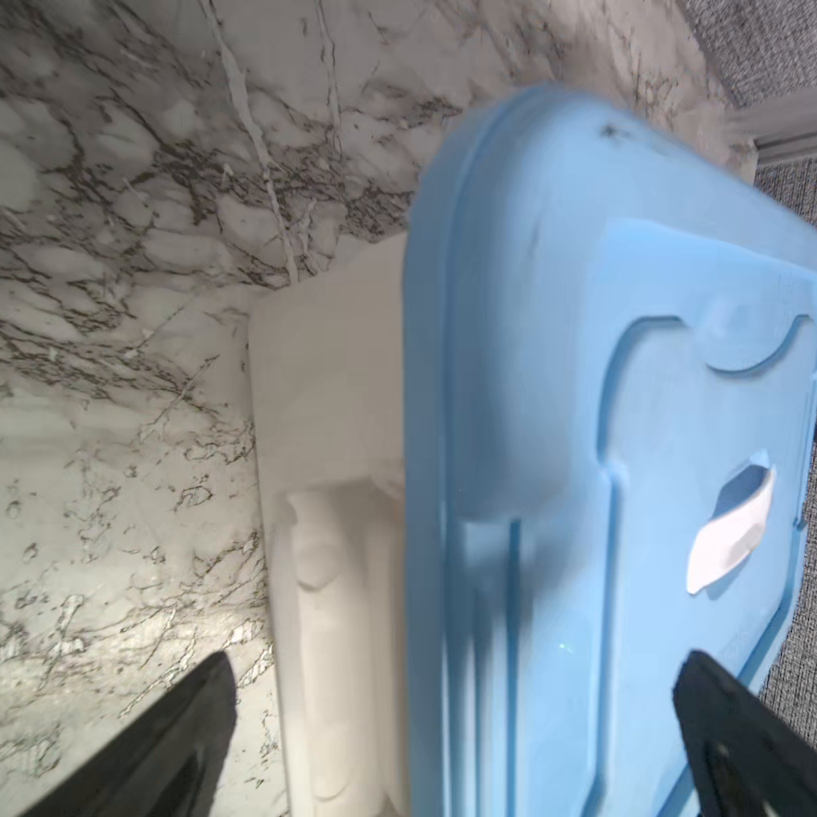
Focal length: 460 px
Measured against the claw, the blue lid at <621, 296> lies right.
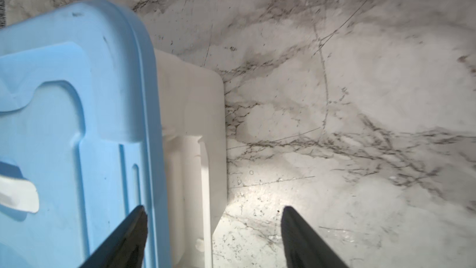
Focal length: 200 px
Measured against the claw, the white handle at <13, 192> lies left.
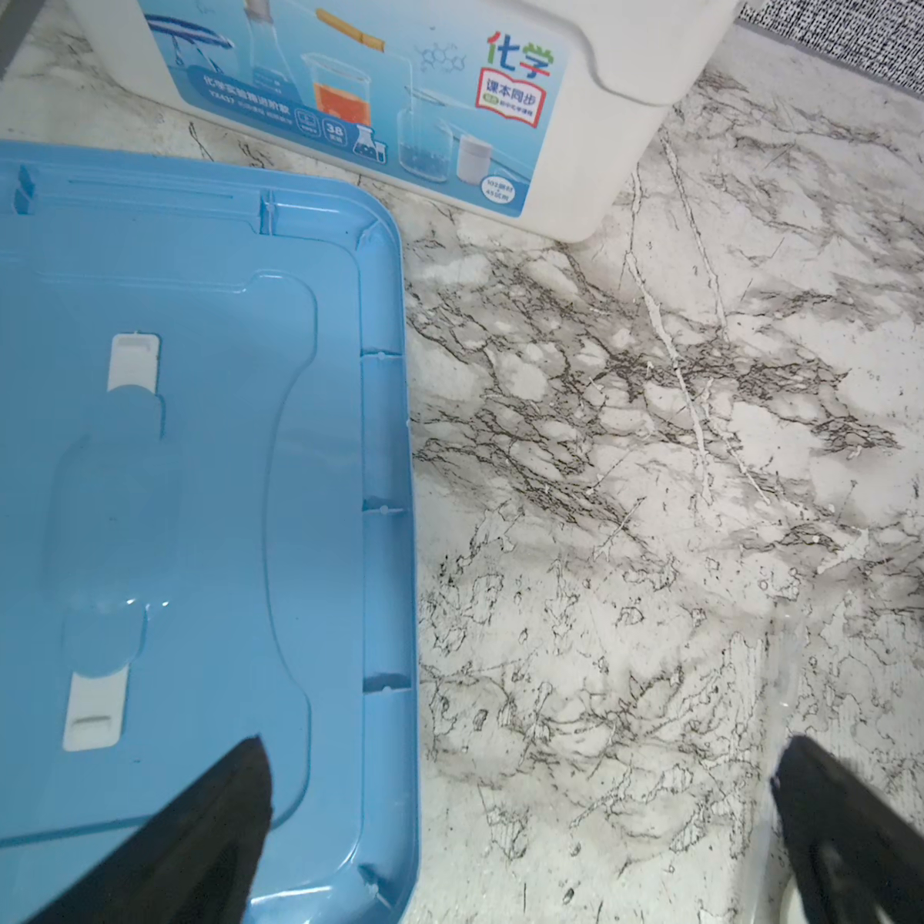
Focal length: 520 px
Measured against the claw, the blue lid at <85, 450> lies left.
